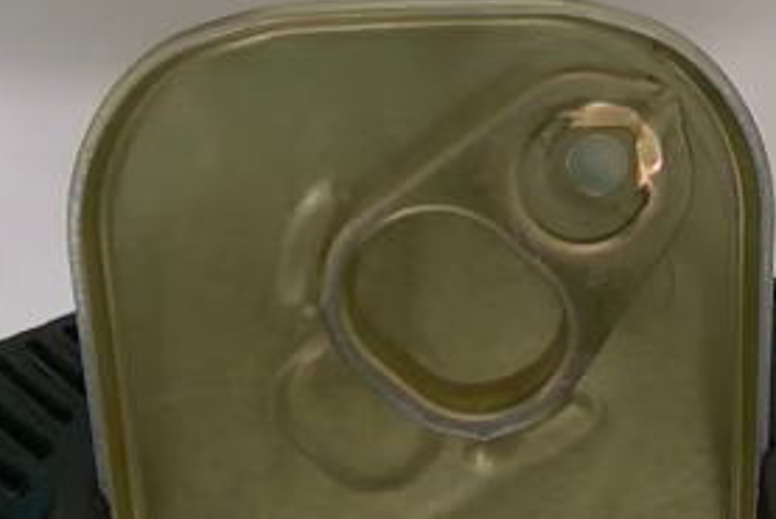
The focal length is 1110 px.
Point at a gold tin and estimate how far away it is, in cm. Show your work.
Pixel: (424, 262)
Edges: (102, 457), (757, 457)
Span in the image = 757 - 102 = 655 px
Real span ≈ 5.1 cm
Depth = focal length × real span / span in the image = 1110 × 5.1 / 655 = 8.6 cm
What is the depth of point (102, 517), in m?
0.085
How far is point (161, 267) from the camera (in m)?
0.083
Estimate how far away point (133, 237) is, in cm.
8.2
